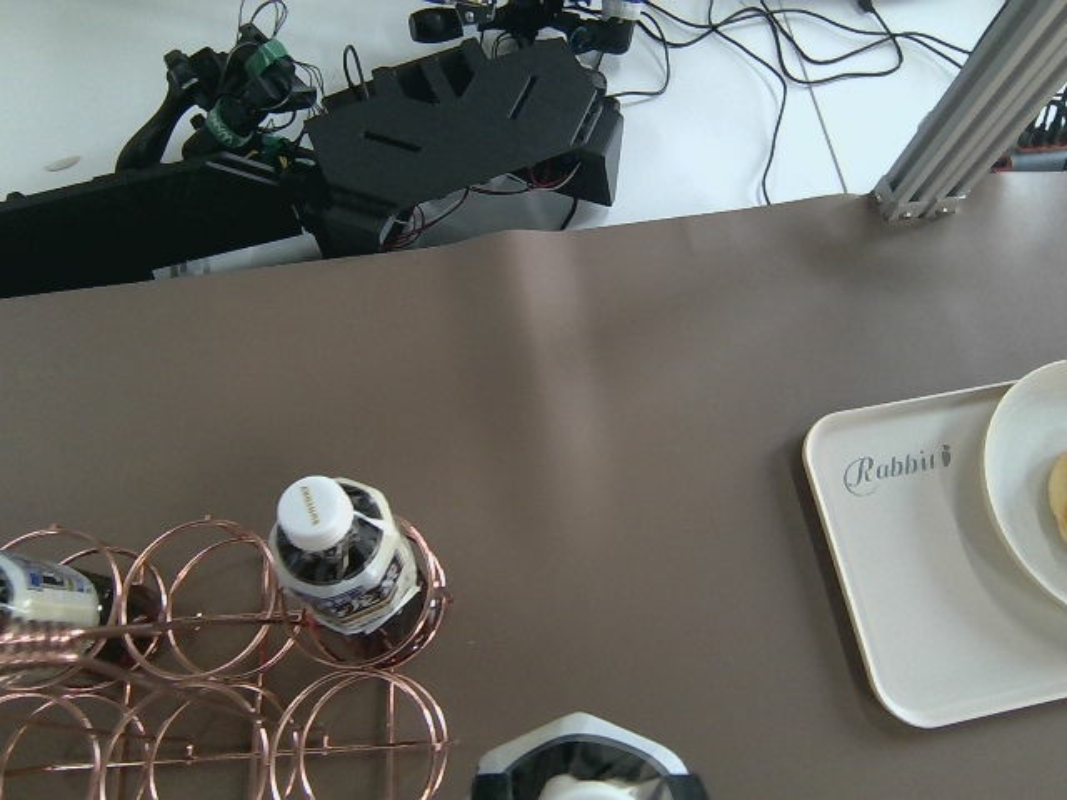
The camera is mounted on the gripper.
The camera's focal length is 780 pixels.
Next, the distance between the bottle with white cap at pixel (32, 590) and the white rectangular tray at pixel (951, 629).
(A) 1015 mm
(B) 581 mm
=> B
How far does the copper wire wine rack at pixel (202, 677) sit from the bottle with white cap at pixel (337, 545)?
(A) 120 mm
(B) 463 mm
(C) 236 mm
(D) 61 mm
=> C
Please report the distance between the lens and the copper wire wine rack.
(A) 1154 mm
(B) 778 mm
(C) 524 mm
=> C
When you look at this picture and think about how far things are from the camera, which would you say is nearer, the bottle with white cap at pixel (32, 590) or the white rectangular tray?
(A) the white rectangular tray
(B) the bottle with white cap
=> B
